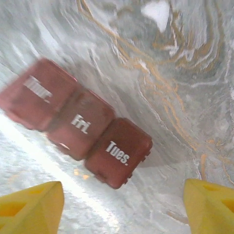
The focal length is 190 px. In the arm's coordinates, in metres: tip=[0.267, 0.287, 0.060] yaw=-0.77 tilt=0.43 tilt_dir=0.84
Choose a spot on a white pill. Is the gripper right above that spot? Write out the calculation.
White pill: pixel (157, 12)
Going straight down, the gripper lands at: (124, 175)
Offset right in the picture ≈ 0.025 m
Offset up in the picture ≈ 0.108 m
Picture right, in the arm's axes = (cos(yaw), sin(yaw)) = (cos(-0.77), sin(-0.77)) = (0.718, -0.696)
Picture up, in the arm's axes = (-sin(yaw), cos(yaw)) = (0.696, 0.718)
Move = offset right × picture right + offset up × picture up = 0.025 × (0.718, -0.696) + 0.108 × (0.696, 0.718) = (0.093, 0.060) m
Goal = tip + move = (0.267, 0.287) + (0.093, 0.060) = (0.360, 0.347) m
Length of the move = √(0.093² + 0.060²) = 0.111 m
Lined up (within 0.02 m)? 0.111 ≥ 0.02, so no
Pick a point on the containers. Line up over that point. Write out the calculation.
Containers: pixel (77, 121)
Going straight down, the gripper lands at: (124, 175)
Offset right in the picture ≈ -0.027 m
Offset up in the picture ≈ 0.034 m
Picture right, in the arm's axes = (cos(yaw), sin(yaw)) = (cos(-0.77), sin(-0.77)) = (0.718, -0.696)
Picture up, in the arm's axes = (-sin(yaw), cos(yaw)) = (0.696, 0.718)
Move = offset right × picture right + offset up × picture up = -0.027 × (0.718, -0.696) + 0.034 × (0.696, 0.718) = (0.004, 0.043) m
Goal = tip + move = (0.267, 0.287) + (0.004, 0.043) = (0.271, 0.330) m
Length of the move = √(0.004² + 0.043²) = 0.043 m
Lined up before moving (within 0.02 m)? 0.043 ≥ 0.02, so no
